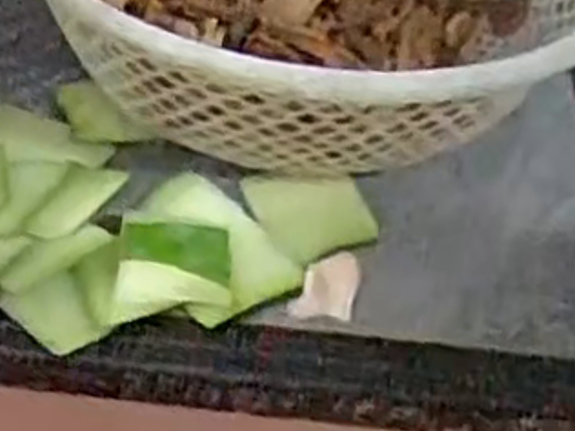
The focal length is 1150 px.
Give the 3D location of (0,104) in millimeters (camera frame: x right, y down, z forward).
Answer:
(-135, -52, 531)

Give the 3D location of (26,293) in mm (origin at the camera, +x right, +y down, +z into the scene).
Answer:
(-102, 31, 446)

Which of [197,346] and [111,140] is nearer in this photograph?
[197,346]

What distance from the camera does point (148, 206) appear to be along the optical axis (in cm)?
48.7

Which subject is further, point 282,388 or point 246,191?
point 246,191

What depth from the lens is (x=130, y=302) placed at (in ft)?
1.471

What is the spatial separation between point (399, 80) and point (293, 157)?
2.97 inches

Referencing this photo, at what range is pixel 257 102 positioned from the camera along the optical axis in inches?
17.42

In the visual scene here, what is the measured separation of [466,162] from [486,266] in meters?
0.053

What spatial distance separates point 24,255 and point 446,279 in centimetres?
17.3

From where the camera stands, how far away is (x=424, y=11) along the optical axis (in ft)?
1.899

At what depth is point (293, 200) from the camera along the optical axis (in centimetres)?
50.1

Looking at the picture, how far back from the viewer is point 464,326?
47.1 cm

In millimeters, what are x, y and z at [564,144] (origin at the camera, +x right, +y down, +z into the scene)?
(127, -33, 542)

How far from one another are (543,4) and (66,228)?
0.872ft

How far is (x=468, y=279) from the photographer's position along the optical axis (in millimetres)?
489

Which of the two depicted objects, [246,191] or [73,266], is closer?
[73,266]

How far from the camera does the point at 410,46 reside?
560mm

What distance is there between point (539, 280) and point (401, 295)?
0.062 meters

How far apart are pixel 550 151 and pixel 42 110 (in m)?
0.235

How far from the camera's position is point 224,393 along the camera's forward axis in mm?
450
